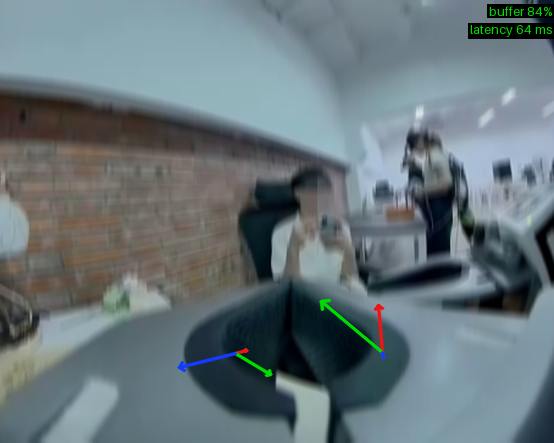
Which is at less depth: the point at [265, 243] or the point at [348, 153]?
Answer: The point at [265, 243].
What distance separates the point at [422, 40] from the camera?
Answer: 1.42 m.
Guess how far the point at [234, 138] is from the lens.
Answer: 0.98 m.
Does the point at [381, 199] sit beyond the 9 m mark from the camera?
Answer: No.
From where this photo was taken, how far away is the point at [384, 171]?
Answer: 5.39 m.
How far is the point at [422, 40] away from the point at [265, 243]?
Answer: 3.49 m.
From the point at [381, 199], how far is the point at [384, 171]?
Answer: 2.47 m.
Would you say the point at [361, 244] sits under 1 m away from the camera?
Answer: No.
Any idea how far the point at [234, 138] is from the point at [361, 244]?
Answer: 2.20 m.
